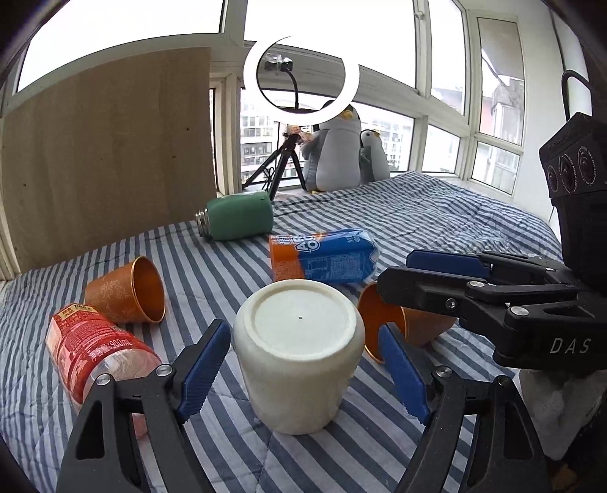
Query: How broad is the green flask at pixel 245,214?
A: 7.3 cm B: 14.4 cm
Result: A
